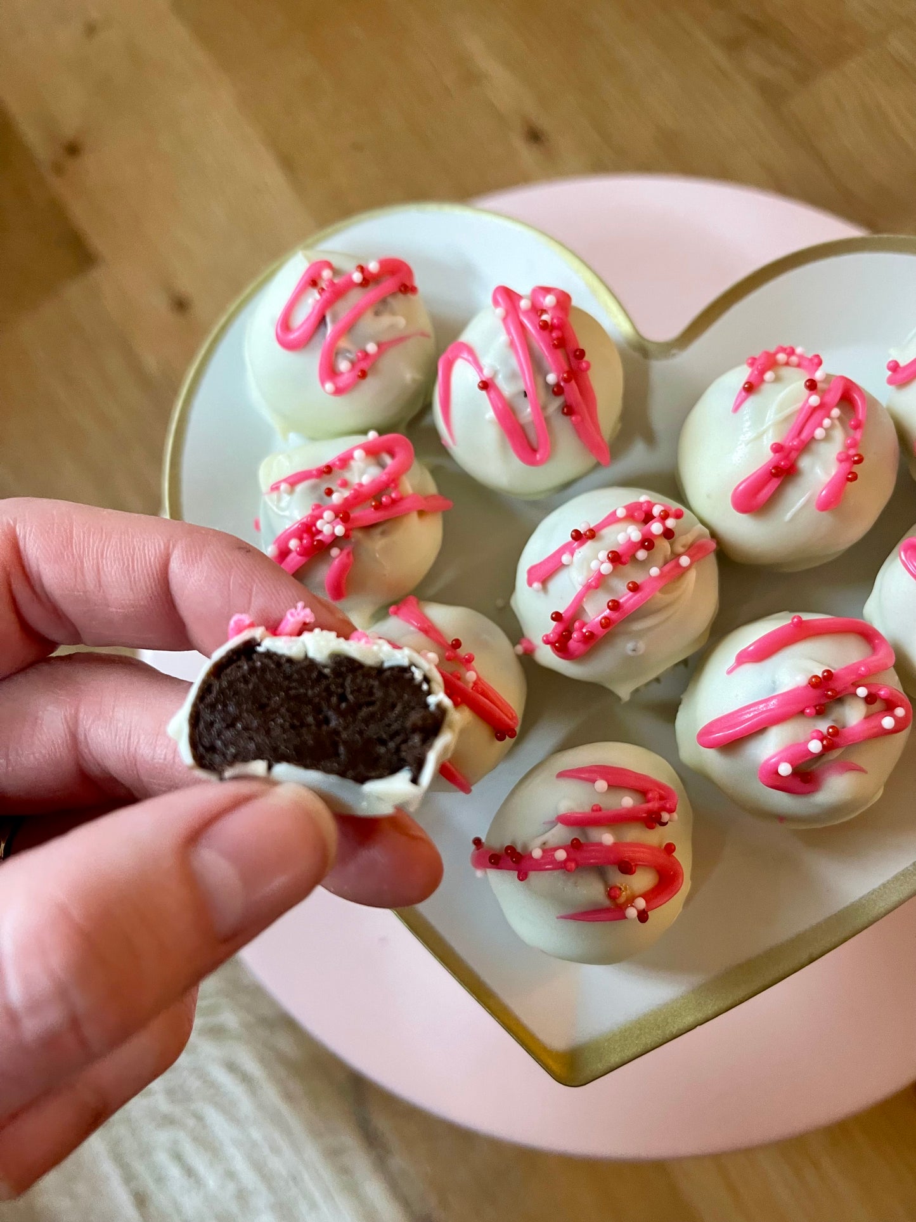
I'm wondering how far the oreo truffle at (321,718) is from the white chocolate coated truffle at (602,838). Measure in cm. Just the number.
6.9
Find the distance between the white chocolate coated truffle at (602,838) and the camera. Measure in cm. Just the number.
19.2
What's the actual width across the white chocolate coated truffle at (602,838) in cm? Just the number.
3.5
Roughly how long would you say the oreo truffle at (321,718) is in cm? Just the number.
3.3
